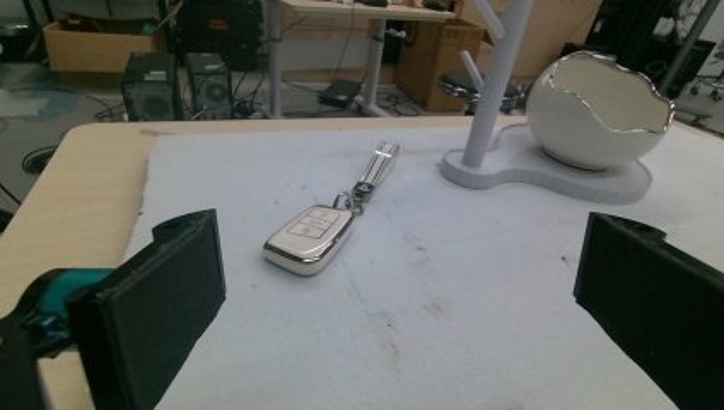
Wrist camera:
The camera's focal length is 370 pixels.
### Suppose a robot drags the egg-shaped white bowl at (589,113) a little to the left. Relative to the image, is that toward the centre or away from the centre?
toward the centre

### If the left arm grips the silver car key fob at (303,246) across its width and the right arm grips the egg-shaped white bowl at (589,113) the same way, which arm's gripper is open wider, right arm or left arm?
right arm

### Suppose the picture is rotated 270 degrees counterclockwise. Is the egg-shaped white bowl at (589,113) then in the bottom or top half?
bottom

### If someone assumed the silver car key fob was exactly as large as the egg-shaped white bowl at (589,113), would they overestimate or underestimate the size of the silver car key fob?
overestimate

